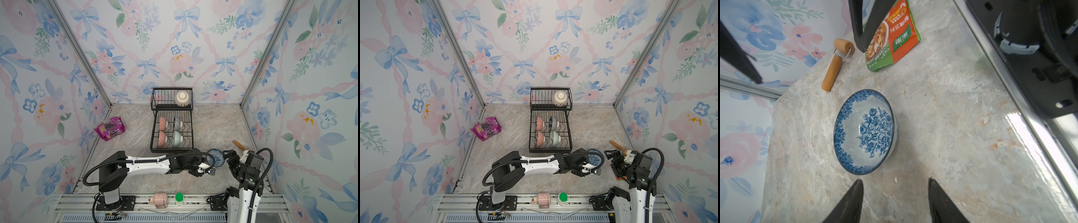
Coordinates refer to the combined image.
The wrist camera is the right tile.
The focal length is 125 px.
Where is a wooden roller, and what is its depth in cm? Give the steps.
Position in the image: (834, 65)
Endpoints: (833, 84), (845, 40)
Size in the image = sqrt((845 - 833)^2 + (84 - 40)^2) = 46 px
Actual size: about 11.2 cm
Distance from the camera = focal length * actual size / size in the image = 125 * 11.2 / 46 = 30.4 cm
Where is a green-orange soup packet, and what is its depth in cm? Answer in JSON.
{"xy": [892, 36], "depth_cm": 26.0}
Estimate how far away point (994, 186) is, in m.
0.144
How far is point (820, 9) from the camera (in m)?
0.347
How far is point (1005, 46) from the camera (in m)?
0.151
